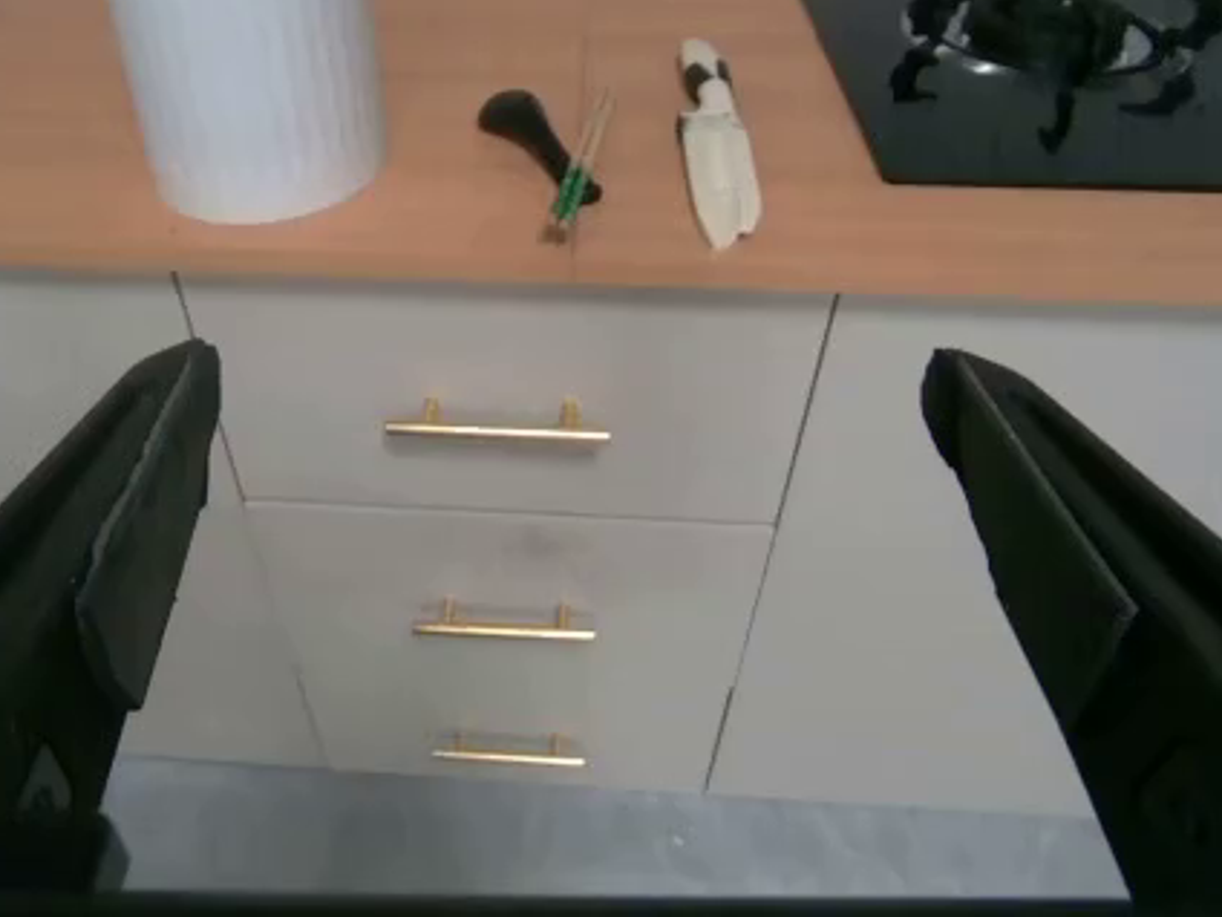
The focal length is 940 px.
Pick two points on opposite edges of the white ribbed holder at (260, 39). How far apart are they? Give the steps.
Actual size ≈ 13.2 cm
Edges: (125, 57), (371, 26)
Size in pixels = √((371 − 125)² + (57 − 26)²) = 248 px
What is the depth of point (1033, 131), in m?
0.62
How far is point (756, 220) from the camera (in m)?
0.53
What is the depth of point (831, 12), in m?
0.77
